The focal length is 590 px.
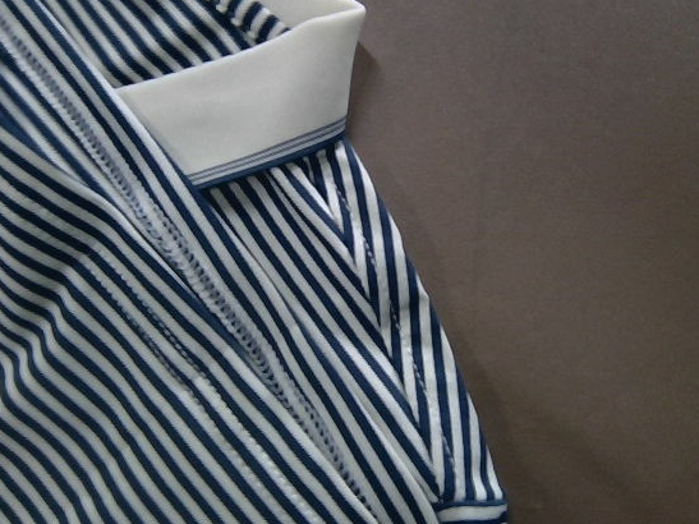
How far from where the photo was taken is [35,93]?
7.74 inches

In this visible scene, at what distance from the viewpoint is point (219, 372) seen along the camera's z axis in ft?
0.59

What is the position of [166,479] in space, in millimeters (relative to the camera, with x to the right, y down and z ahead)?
(-54, 65, 178)

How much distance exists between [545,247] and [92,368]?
0.14 meters

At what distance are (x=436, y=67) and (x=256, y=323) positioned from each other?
0.10m

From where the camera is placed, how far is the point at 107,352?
18.4cm

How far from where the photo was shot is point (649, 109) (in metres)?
0.18

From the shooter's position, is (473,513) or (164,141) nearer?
(473,513)

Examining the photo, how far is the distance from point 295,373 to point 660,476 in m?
0.11

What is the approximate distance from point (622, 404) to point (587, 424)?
0.039 ft

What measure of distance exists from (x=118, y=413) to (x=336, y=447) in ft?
0.22

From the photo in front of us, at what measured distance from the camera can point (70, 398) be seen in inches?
7.22

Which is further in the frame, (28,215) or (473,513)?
(28,215)

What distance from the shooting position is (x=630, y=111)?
0.19m

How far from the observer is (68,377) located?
184 millimetres

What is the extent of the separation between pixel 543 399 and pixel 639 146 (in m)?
0.08

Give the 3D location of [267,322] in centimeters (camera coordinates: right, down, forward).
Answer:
(-2.5, 1.9, 18.2)

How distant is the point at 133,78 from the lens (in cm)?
19.9

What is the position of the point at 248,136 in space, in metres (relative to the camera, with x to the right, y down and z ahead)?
(-0.032, -0.040, 0.187)

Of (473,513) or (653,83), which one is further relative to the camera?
(653,83)

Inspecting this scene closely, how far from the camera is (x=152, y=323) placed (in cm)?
18.4
